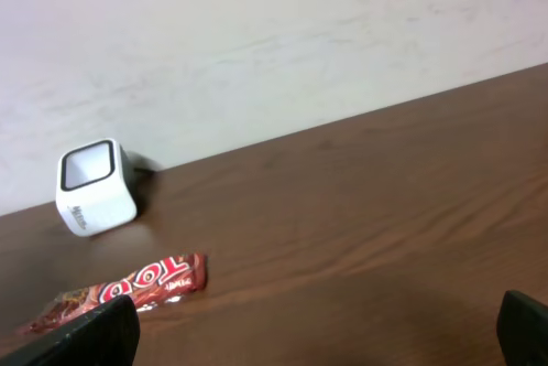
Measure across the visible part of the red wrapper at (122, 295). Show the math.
Actual span ~ 19.0 cm
Opposite edges: (25, 328), (205, 268)
Span in the image = sqrt((205 - 25)**2 + (328 - 268)**2) = 190 px
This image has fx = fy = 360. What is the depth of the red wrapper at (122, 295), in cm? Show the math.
Distance from the camera = focal length * actual span / span in the image = 360 * 19.0 / 190 = 36.0 cm
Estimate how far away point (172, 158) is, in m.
0.594
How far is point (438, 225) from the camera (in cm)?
34.2
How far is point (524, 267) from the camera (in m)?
0.281
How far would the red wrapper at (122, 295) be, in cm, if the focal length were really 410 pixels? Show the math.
Distance from the camera = focal length * actual span / span in the image = 410 * 19.0 / 190 = 41.0 cm
